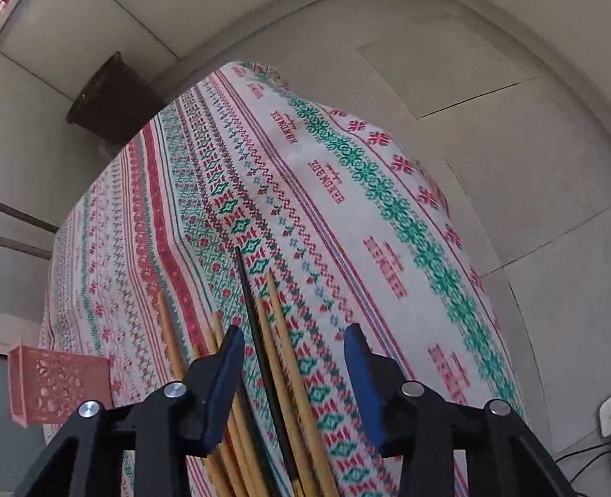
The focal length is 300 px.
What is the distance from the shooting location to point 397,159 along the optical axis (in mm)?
184

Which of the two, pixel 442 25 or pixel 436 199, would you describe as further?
pixel 442 25

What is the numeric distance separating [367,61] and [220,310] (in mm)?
643

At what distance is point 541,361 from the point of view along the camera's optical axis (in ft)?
0.942

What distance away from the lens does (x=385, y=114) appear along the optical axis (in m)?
0.514

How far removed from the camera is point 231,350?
0.319 feet

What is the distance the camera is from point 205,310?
0.203 meters

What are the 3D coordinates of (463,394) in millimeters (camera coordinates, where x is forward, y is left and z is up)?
(120, -79, -71)

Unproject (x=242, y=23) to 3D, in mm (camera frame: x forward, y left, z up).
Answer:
(781, 202, 763)

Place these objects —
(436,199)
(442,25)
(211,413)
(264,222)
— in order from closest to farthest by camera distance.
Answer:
(211,413) < (436,199) < (264,222) < (442,25)

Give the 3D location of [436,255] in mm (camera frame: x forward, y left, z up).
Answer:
(152, -72, -3)

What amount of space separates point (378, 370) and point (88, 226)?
40.0cm

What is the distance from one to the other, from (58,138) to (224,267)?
957 millimetres

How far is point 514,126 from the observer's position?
0.397 m

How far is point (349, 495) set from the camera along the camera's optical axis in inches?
4.86

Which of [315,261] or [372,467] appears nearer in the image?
[372,467]

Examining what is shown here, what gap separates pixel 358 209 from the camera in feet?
0.592

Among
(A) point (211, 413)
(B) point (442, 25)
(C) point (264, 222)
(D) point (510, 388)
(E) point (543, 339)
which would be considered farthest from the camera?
(B) point (442, 25)

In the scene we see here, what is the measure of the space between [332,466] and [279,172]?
0.195 meters

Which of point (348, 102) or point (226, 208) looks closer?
point (226, 208)

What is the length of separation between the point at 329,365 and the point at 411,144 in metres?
0.434

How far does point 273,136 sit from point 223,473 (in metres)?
0.252

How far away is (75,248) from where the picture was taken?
1.086 ft
